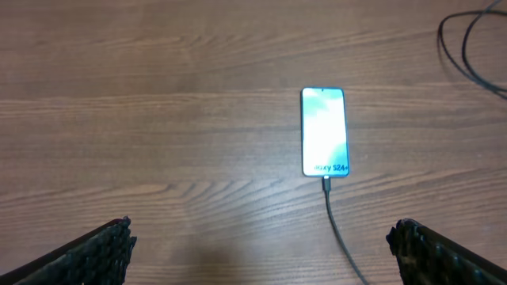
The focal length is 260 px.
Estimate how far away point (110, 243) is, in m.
0.080
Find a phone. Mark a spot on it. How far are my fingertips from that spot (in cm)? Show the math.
Where the fingertips would meet: at (251, 234), depth ~ 9.5 cm
Phone: at (322, 99), depth ~ 45.3 cm
Forward = object depth - fingertip depth = 45.3 - 9.5 = 35.8 cm
Right of the fingertips ~ 12.1 cm
Down from the fingertips ~ -11.1 cm
Straight-line distance = sqrt(forward**2 + right**2 + down**2) = sqrt(35.8**2 + 12.1**2 + (-11.1)**2) = 39.4 cm
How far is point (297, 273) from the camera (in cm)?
38.2
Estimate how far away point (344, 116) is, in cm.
44.6
